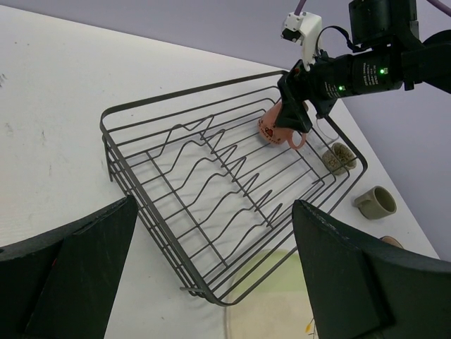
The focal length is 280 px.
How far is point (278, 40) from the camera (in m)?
0.706
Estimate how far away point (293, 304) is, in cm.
40.9
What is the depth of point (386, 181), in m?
0.736
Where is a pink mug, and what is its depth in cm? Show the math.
Location: (276, 135)
Endpoints: (266, 112), (294, 149)
Size in the image = √((294 − 266)² + (149 − 112)²) = 46 px
True size ≈ 9.4 cm
Distance from the camera = focal length × true size ÷ size in the image = 280 × 9.4 ÷ 46 = 57.2 cm
